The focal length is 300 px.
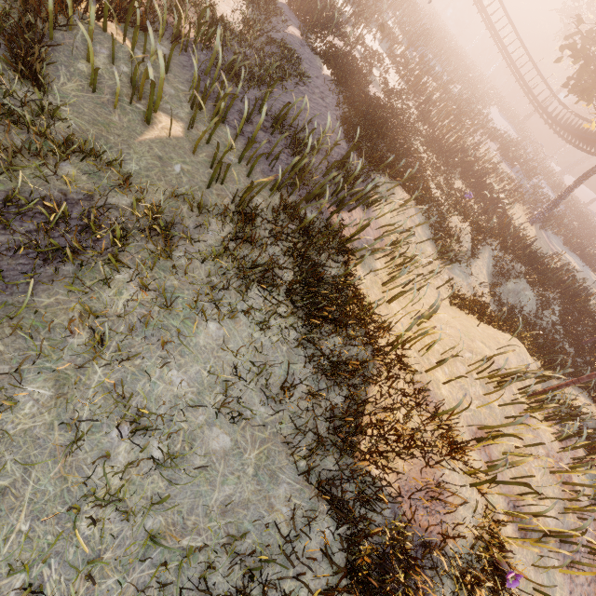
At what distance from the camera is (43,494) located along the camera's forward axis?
2.78 m

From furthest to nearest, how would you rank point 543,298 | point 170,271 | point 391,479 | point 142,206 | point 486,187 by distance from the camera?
point 486,187 → point 543,298 → point 391,479 → point 142,206 → point 170,271

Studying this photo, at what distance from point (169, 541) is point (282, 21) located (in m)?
16.5

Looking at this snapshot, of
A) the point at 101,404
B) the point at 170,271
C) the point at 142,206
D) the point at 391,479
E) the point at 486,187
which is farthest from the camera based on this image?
the point at 486,187

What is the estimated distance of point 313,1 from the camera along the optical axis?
1515 cm

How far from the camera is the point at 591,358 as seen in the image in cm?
1734

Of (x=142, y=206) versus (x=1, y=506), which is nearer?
(x=1, y=506)

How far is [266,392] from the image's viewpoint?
508 cm

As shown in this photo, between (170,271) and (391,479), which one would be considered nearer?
(170,271)

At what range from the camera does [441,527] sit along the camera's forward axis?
498cm

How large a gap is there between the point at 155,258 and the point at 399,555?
5.62 m

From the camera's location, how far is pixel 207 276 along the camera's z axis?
15.8ft

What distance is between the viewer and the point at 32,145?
427 cm

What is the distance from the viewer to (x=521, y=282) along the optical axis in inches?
602

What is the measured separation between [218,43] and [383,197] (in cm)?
590

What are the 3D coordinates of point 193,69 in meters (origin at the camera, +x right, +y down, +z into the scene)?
(-2.61, -5.70, 7.43)

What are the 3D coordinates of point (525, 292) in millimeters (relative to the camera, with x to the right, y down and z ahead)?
(11783, -265, 15422)

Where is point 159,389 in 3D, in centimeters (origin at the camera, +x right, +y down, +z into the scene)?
(-177, 117, 381)

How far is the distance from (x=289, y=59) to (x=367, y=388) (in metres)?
12.2

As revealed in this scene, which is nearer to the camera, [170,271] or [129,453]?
[129,453]

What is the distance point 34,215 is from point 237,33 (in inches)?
382

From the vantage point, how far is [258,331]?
5180 mm

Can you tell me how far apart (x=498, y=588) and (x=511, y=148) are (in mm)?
36796
